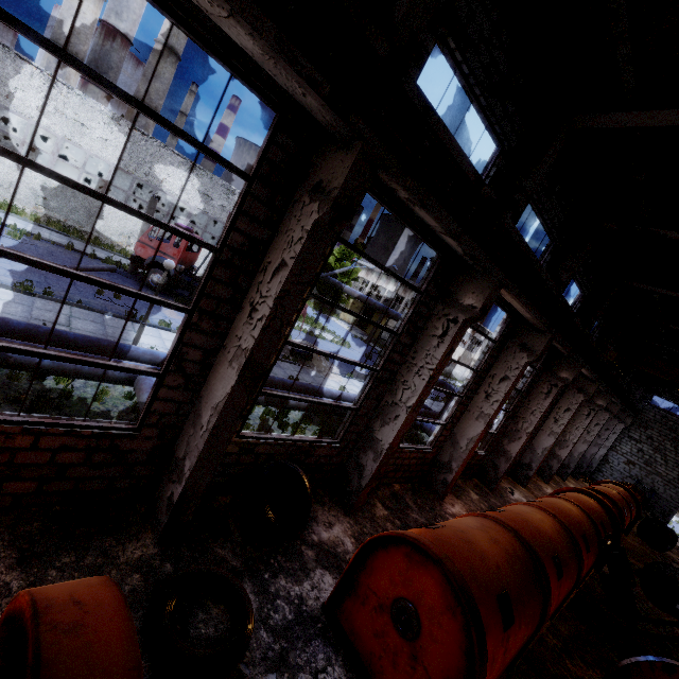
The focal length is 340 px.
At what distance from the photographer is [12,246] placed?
48.6 feet

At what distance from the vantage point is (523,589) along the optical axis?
543 cm

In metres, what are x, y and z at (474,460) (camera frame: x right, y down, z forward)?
(5.62, 5.05, 14.12)

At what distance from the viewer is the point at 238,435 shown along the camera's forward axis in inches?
251

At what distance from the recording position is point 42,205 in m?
20.9

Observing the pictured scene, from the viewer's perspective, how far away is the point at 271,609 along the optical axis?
534 cm

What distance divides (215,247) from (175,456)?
11.3ft

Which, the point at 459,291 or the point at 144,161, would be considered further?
the point at 144,161

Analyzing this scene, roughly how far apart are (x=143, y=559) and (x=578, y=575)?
9334mm

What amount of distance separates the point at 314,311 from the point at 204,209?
25.3 metres

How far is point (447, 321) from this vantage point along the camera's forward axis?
7824 millimetres

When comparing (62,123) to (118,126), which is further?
(118,126)

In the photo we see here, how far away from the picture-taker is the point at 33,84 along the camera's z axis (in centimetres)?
1862

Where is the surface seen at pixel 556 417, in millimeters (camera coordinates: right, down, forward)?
(11084, 3984, 17344)

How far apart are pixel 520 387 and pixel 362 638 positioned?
11830 mm

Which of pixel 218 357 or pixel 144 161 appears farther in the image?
pixel 144 161

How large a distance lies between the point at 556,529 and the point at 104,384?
1183cm

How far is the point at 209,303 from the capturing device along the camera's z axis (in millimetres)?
4988

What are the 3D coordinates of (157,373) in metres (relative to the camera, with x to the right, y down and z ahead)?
(-2.69, 0.51, 5.02)

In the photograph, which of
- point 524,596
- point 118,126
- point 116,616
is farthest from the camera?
point 118,126

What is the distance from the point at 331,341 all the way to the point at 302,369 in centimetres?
1321

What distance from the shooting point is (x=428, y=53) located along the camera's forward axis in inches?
208

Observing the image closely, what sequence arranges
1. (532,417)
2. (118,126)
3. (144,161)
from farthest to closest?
1. (144,161)
2. (118,126)
3. (532,417)
